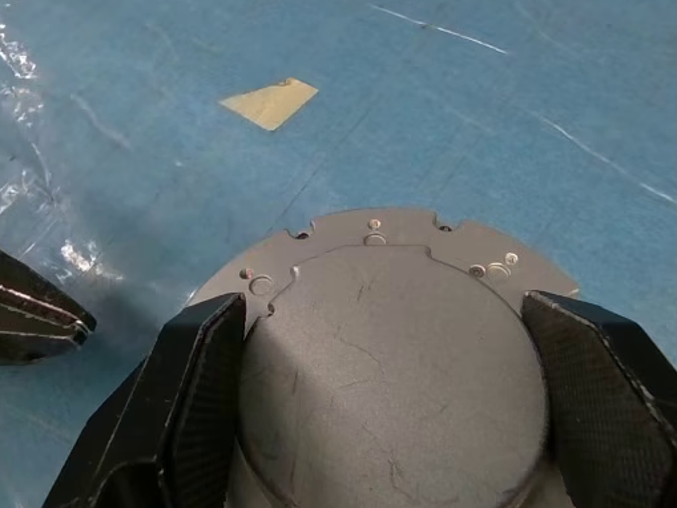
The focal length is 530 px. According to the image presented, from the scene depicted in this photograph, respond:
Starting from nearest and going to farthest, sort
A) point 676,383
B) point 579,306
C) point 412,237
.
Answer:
point 676,383 → point 579,306 → point 412,237

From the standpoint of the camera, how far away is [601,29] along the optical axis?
0.184 meters

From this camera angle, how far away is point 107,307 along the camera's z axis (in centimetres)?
16.8

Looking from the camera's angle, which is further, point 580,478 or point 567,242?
point 567,242

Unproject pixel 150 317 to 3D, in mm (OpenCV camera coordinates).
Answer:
(-59, 20, 164)

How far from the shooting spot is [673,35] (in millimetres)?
178

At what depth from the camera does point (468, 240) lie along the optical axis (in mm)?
116

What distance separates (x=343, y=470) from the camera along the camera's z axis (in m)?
0.079

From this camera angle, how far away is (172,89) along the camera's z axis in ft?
0.684

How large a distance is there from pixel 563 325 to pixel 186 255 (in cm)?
12.2

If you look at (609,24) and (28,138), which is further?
(28,138)

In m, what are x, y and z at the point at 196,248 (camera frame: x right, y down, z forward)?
(-0.047, -0.002, 0.173)

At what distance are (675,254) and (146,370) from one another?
0.462 ft

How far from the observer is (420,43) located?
196 millimetres

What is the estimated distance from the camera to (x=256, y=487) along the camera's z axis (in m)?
0.085

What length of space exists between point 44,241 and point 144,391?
0.144 m

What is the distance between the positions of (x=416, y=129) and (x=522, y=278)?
0.085 meters

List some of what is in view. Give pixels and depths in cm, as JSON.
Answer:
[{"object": "lid", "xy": [394, 378], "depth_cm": 8.9}]
